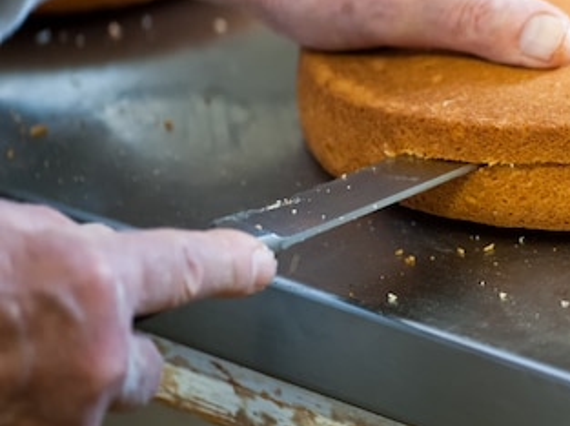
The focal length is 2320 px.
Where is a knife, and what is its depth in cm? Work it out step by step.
Position in the image: (343, 199)
Edge pixels: (213, 226), (474, 164)
Apparent span = √((474 - 213)² + (226 - 164)²) = 268 px
Physical span ≈ 8.6 cm
Depth = focal length · physical span / apparent span = 2320 · 8.6 / 268 = 74.4 cm
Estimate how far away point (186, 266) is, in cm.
67.1
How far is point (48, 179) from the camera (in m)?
0.84
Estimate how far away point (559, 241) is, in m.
0.77
